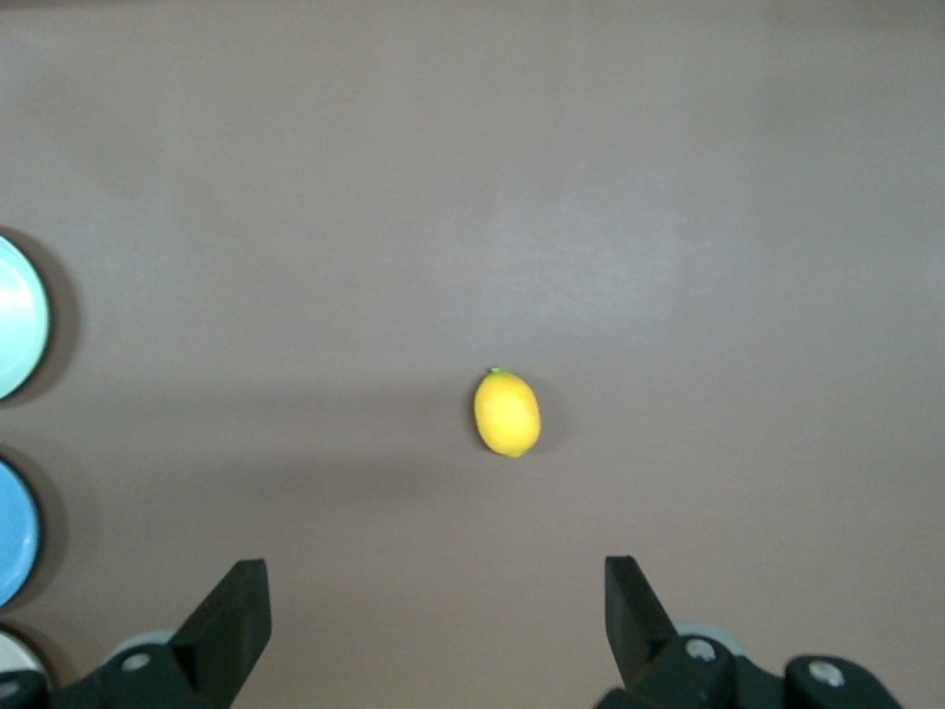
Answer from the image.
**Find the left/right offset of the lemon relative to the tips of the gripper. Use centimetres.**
4.1 cm right or so.

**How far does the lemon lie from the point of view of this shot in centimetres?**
I'd estimate 55.1 cm.

